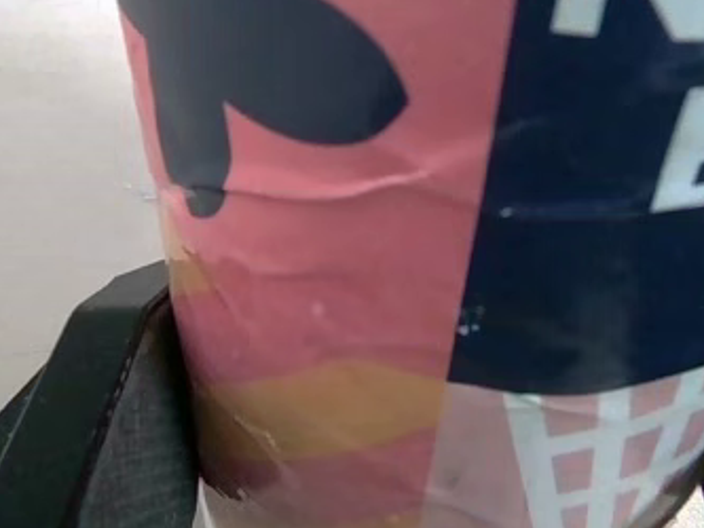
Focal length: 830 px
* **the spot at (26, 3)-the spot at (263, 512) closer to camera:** the spot at (263, 512)
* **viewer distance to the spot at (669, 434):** 64 mm
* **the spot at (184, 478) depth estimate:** 80 mm
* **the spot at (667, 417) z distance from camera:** 62 mm
